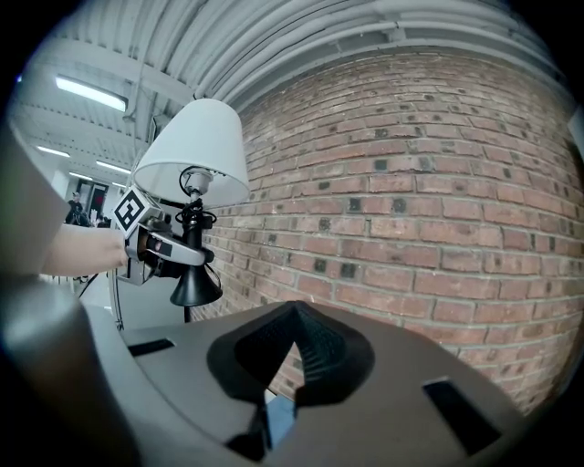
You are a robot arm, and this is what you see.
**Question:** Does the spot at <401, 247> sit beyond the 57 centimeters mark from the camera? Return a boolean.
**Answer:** False

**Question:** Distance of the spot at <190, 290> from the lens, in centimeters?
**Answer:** 20.9 centimeters

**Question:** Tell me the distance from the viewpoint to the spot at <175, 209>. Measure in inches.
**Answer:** 31.2 inches

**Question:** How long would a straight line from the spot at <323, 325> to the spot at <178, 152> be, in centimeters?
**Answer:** 22.0 centimeters

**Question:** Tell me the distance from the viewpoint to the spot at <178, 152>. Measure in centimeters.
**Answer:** 12.1 centimeters

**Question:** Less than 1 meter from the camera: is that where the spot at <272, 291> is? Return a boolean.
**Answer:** True

